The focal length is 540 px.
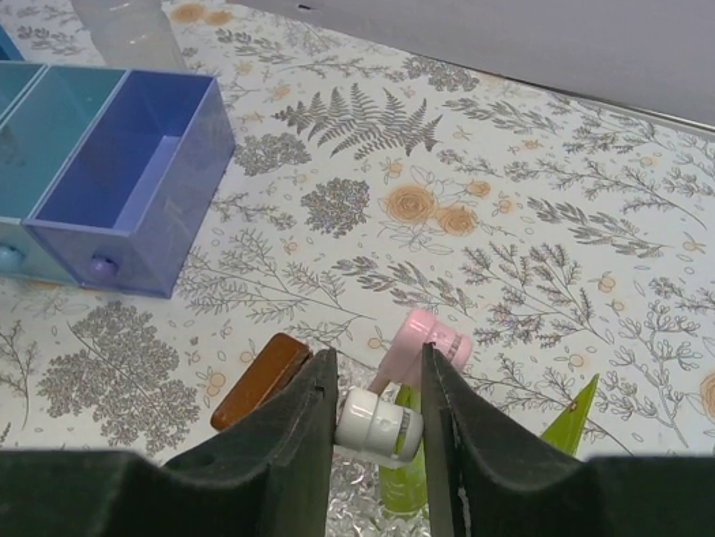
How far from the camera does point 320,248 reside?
0.417 metres

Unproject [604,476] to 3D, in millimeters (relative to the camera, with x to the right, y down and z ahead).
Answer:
(16, 13, 32)

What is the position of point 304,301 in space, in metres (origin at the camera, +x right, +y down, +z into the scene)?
(-0.038, 0.024, 0.390)

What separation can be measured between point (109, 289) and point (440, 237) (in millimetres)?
254

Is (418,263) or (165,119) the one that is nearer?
(418,263)

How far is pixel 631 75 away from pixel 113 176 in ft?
1.502

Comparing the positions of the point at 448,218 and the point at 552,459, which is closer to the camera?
the point at 552,459

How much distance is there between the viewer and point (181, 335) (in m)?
0.383

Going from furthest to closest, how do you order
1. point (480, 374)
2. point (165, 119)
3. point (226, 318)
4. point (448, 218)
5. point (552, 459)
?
point (165, 119) → point (448, 218) → point (226, 318) → point (480, 374) → point (552, 459)

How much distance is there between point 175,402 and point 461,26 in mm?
435

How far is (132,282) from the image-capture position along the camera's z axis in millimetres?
395

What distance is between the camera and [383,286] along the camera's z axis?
39.1 cm

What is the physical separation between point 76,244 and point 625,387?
1.215 ft

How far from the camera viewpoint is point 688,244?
0.387 m

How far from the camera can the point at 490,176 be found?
444mm

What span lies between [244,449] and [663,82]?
1.721 feet

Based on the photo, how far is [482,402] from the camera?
0.101 meters

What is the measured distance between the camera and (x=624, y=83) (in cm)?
49.0

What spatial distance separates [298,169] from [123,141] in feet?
0.465

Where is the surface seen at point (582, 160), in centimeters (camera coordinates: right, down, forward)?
(19.0, -9.1, 44.5)

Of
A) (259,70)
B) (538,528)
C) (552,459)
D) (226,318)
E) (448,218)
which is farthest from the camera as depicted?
(259,70)

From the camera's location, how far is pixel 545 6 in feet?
1.568

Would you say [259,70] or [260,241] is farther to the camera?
[259,70]
